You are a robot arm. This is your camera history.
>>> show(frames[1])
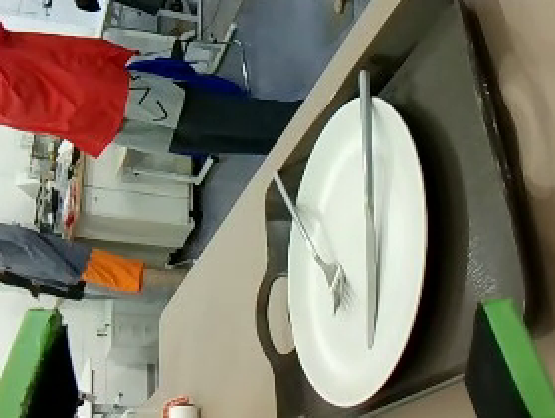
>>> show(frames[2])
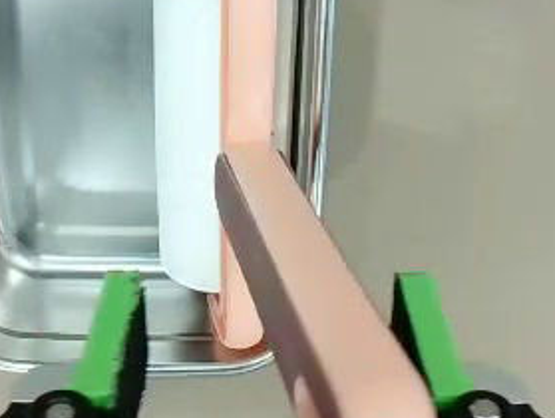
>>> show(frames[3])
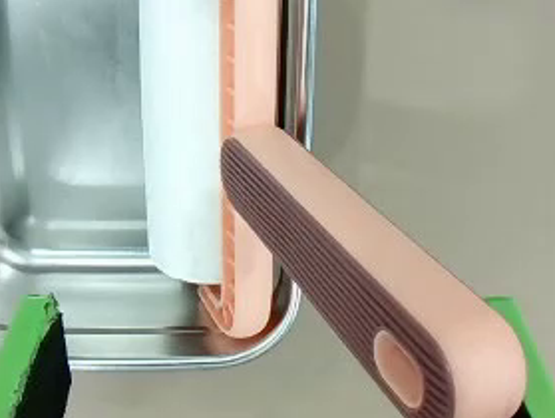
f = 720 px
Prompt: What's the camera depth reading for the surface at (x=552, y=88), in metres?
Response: roughly 0.3 m

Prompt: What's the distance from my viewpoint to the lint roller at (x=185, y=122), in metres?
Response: roughly 0.2 m

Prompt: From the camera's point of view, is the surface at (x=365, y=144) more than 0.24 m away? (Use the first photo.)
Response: yes

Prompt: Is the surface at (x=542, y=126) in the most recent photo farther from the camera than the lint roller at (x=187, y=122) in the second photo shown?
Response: yes

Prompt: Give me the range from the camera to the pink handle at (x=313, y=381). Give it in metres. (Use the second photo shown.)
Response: roughly 0.1 m

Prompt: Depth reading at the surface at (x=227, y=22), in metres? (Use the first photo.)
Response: roughly 4.3 m

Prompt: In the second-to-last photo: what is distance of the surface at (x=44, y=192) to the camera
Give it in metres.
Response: roughly 0.3 m

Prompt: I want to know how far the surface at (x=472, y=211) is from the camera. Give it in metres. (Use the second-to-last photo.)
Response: roughly 0.3 m

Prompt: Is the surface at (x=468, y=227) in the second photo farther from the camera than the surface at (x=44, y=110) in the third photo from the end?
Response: no

